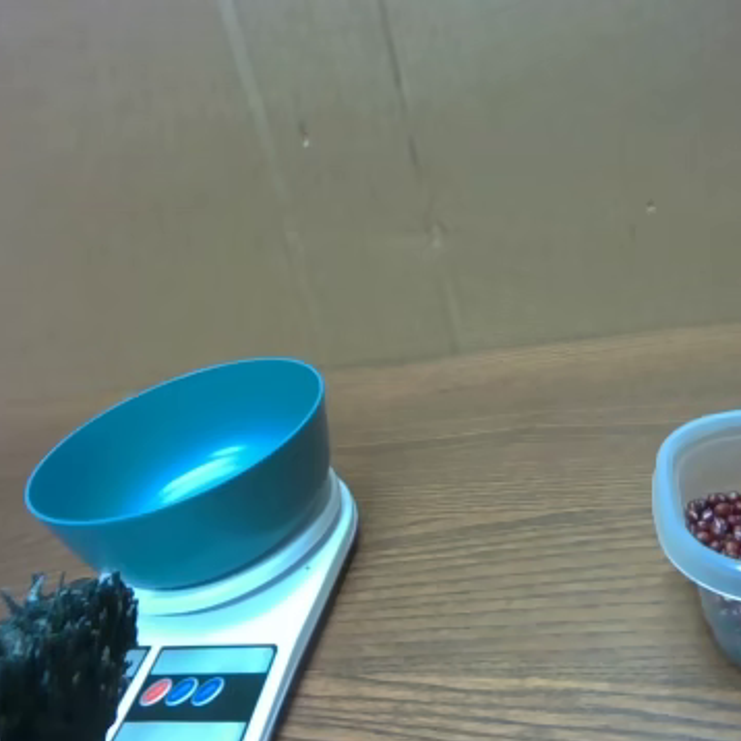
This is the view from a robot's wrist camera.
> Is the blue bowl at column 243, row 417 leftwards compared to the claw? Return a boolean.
true
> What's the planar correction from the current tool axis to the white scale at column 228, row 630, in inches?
To line the gripper up with the white scale at column 228, row 630 in its own frame, it should move 4.8 in to the left and 7.6 in down.
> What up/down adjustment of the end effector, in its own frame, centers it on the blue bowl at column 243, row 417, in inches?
The gripper's vertical error to the blue bowl at column 243, row 417, expressed in its own frame, is 5.8 in down.
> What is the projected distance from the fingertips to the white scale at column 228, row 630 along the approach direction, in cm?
Close to 18.3 cm.
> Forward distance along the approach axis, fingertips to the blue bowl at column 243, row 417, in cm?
32.8 cm.
